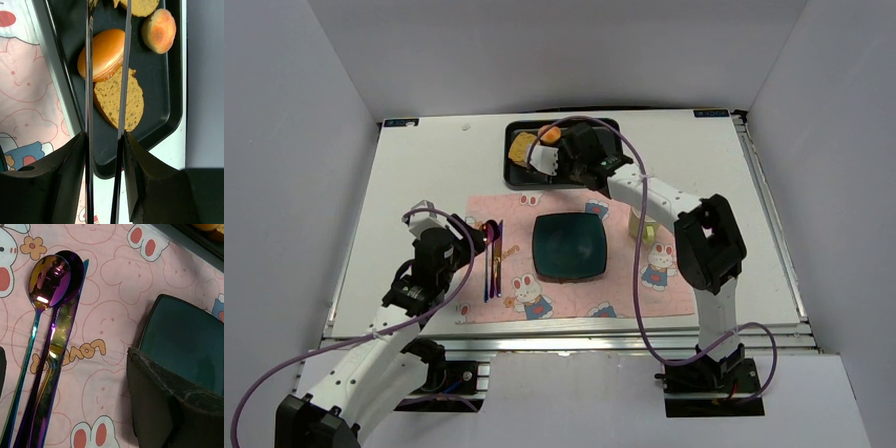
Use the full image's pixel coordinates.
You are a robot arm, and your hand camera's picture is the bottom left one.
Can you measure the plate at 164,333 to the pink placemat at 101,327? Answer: Straight-line distance, the plate at 164,333 to the pink placemat at 101,327: 8 cm.
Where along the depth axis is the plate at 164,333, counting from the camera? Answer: In this image, the depth of the plate at 164,333 is roughly 34 cm.
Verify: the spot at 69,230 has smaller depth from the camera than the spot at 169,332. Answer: yes
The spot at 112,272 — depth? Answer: The distance from the camera to the spot at 112,272 is 32 cm.
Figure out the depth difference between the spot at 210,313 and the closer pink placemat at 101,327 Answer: In this image, the spot at 210,313 is behind the pink placemat at 101,327 by roughly 12 cm.
